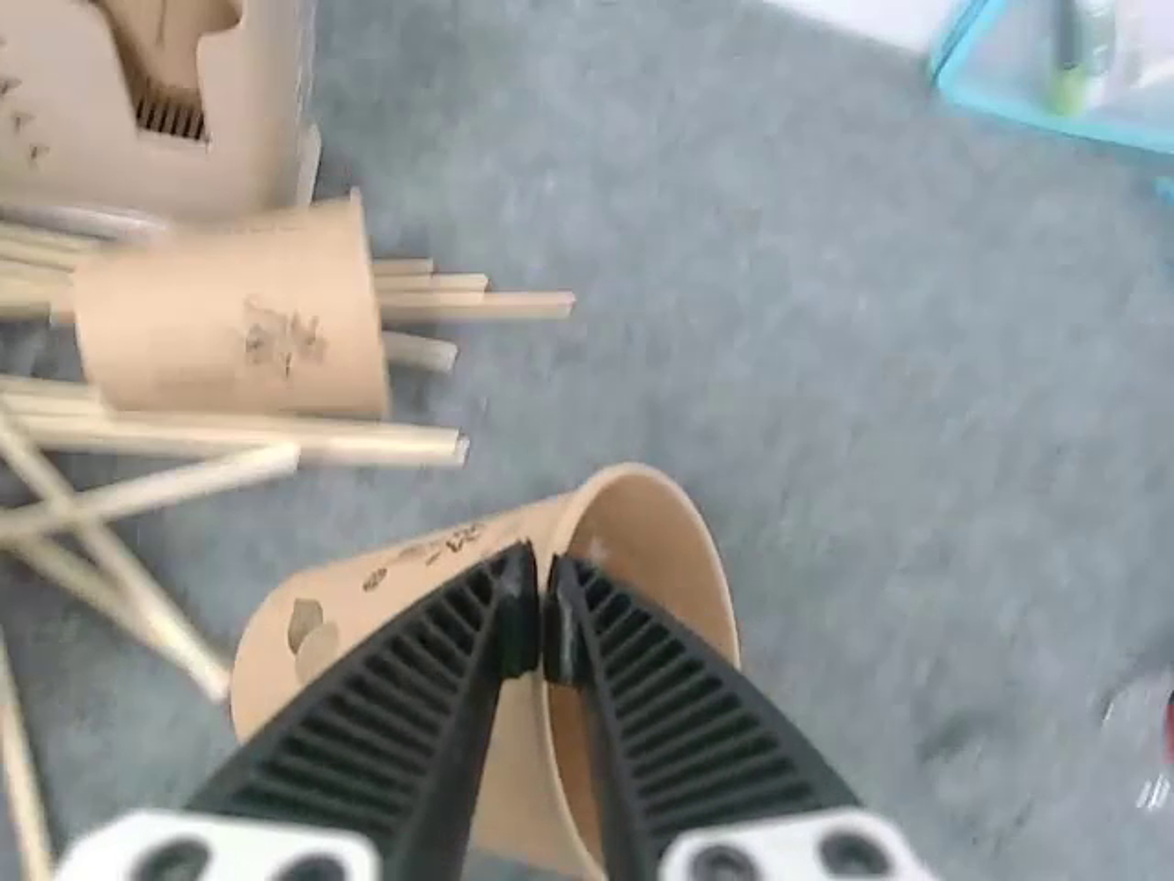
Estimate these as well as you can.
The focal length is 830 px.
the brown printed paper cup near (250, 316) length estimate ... 3.5 inches
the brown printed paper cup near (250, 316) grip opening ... 2.3 inches
